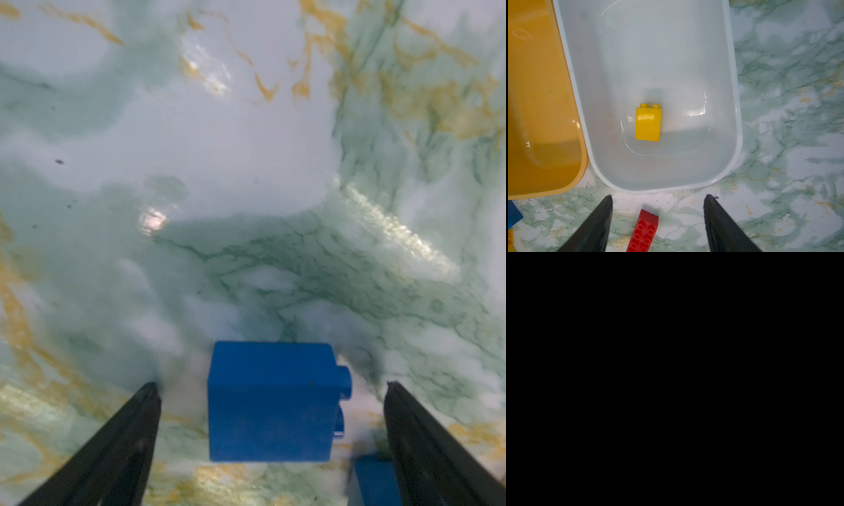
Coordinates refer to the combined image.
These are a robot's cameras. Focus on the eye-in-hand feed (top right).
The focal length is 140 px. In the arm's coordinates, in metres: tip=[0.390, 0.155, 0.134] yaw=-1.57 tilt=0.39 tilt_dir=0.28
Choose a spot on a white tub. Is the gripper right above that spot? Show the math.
White tub: at (662, 55)
Where the gripper would land: (663, 151)
Offset right in the image ≈ -0.002 m
Offset up in the image ≈ 0.128 m
Image right, in the arm's axes = (cos(yaw), sin(yaw)) = (cos(-1.57), sin(-1.57)) = (0.001, -1.000)
Image up, in the arm's axes = (-sin(yaw), cos(yaw)) = (1.000, 0.001)
Move = offset right × image right + offset up × image up = -0.002 × (0.001, -1.000) + 0.128 × (1.000, 0.001) = (0.128, 0.002) m
Goal = tip + move = (0.390, 0.155) + (0.128, 0.002) = (0.518, 0.157) m
Distance to move = √(0.128² + 0.002²) = 0.128 m
Lined up (within 0.02 m)? 0.128 ≥ 0.02, so no
